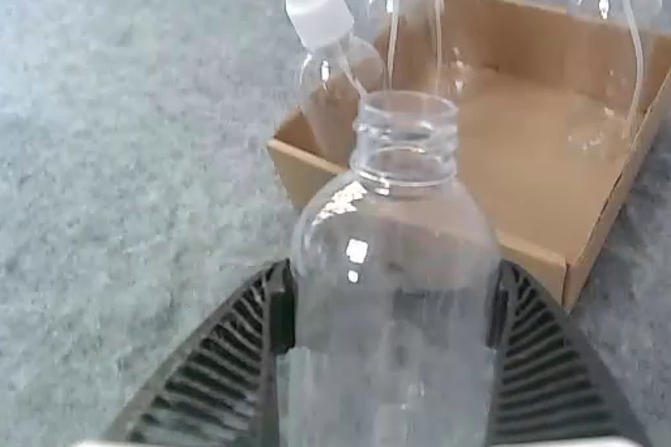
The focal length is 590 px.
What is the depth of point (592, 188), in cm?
31.0
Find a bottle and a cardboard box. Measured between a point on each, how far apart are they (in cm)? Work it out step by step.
Bottle: at (394, 246), depth: about 11.6 cm
Cardboard box: at (551, 200), depth: about 30.8 cm
Difference in the image plane: about 7.6 cm
Depth difference = 30.8 - 11.6 = 19.2 cm
Distance = sqrt(difference in the image plane^2 + depth difference^2) = sqrt(7.6^2 + 19.2^2) = 20.6 cm
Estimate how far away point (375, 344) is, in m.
0.12
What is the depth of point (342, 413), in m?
0.13
